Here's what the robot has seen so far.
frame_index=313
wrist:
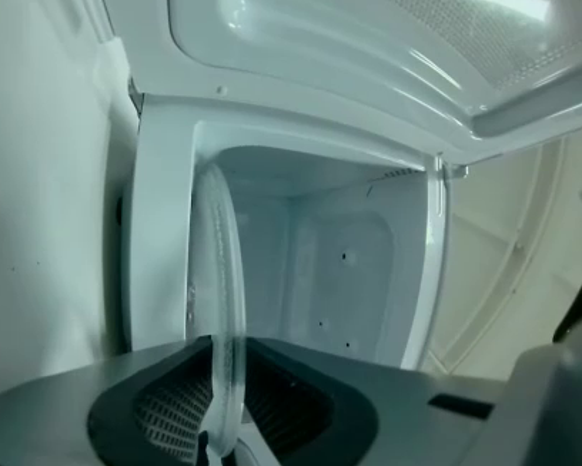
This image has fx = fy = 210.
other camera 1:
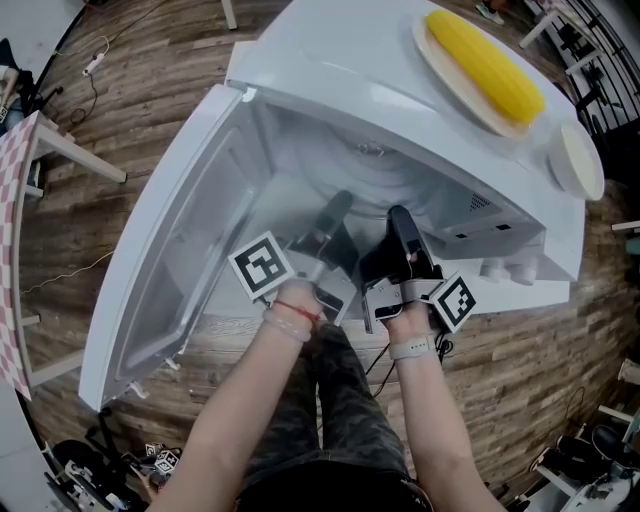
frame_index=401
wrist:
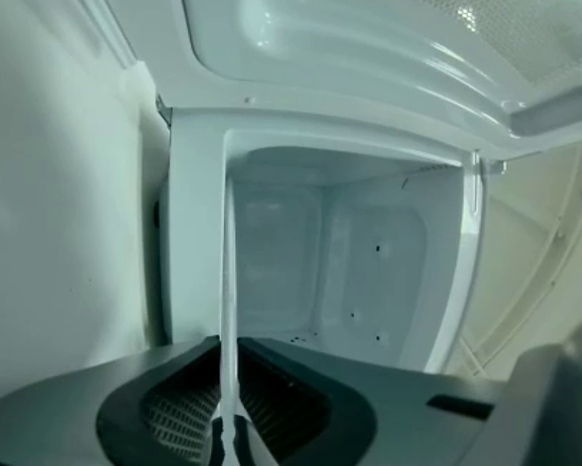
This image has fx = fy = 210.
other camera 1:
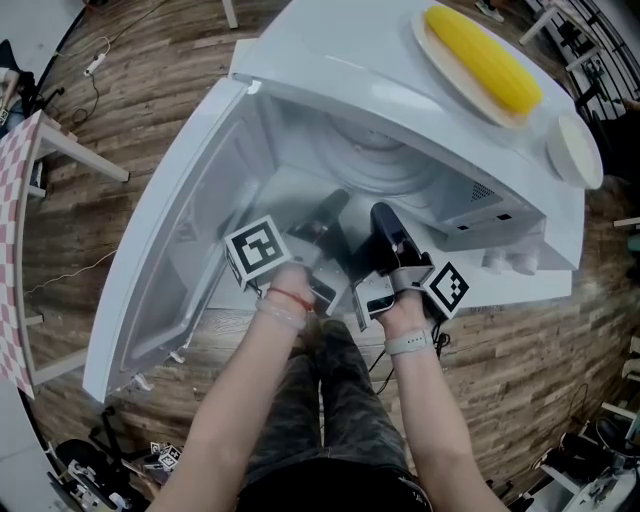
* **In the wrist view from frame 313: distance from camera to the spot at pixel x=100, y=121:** 6.8 centimetres
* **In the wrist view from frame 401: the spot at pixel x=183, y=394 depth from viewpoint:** 6.5 centimetres
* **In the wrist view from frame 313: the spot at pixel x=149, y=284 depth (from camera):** 8.4 centimetres
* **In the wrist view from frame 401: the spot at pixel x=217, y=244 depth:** 10.0 centimetres
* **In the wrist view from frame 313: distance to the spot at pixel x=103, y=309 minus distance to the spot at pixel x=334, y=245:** -21.9 centimetres
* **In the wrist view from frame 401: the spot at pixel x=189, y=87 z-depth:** 6.5 centimetres
